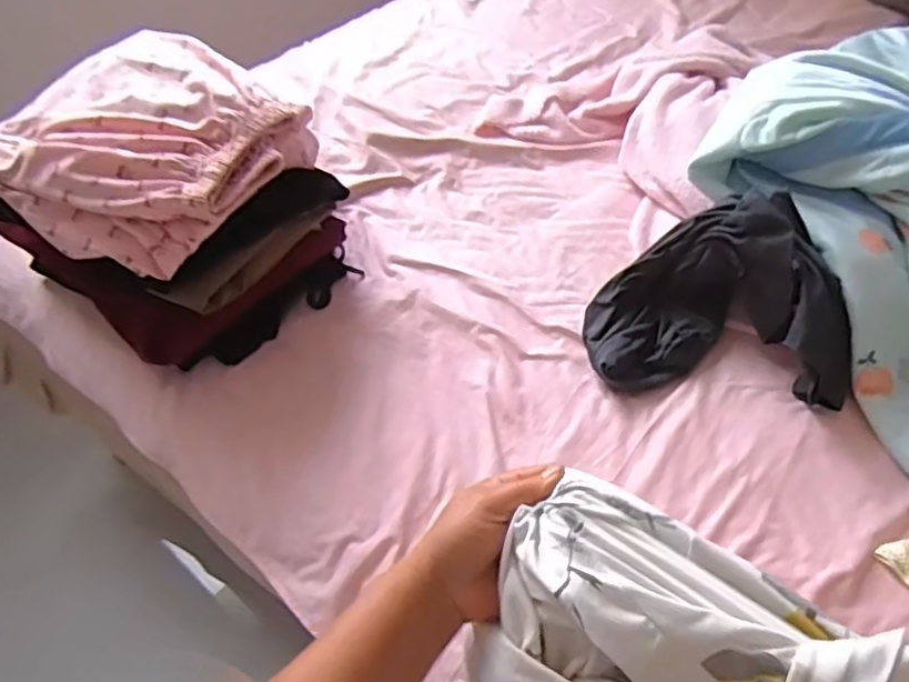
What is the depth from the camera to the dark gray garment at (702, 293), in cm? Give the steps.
Opposite edges: (582, 327), (850, 327)
Actual size across the line of sight ≈ 27.2 cm
Size in pixels = 850 - 582 = 268 px
Focal length ≈ 720 px
Depth = focal length × actual size / size in pixels = 720 × 27.2 / 268 = 73.1 cm
